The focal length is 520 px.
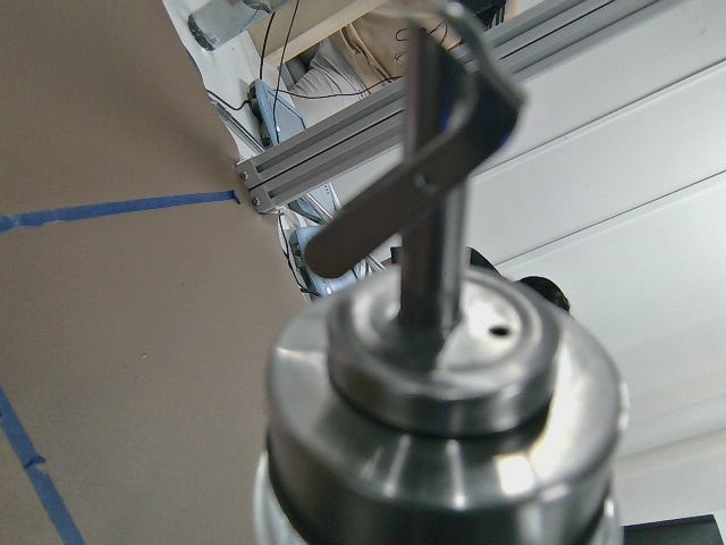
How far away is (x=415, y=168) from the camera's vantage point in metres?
0.113

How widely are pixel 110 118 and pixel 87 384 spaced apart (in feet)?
0.784

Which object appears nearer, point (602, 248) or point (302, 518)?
point (302, 518)

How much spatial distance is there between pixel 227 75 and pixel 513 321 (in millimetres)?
987

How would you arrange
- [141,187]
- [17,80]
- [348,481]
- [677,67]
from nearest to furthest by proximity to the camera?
[348,481]
[17,80]
[141,187]
[677,67]

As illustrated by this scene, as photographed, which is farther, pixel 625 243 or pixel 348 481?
pixel 625 243

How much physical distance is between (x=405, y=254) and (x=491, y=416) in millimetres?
41

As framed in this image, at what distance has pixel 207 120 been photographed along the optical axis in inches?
23.79

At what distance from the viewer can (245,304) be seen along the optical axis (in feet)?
1.710

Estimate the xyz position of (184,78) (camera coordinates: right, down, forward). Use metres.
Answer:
(-0.204, -0.218, 0.595)

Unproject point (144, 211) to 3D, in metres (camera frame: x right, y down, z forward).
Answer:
(-0.183, -0.049, 0.436)

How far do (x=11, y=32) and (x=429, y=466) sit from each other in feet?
1.428

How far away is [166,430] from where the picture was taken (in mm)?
361

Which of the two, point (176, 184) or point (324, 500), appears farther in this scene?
point (176, 184)

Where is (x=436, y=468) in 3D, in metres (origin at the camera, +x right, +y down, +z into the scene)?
(0.015, 0.042, 0.112)

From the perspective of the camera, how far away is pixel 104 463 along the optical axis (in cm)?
30.8

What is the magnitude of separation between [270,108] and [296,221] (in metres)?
0.254

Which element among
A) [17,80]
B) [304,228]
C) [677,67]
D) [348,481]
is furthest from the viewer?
[677,67]

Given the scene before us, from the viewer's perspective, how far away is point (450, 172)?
11.2 cm

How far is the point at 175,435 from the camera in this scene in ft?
1.205

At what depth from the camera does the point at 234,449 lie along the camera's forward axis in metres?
0.420

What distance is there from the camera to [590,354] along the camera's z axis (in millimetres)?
138

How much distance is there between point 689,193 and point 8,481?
2595 mm
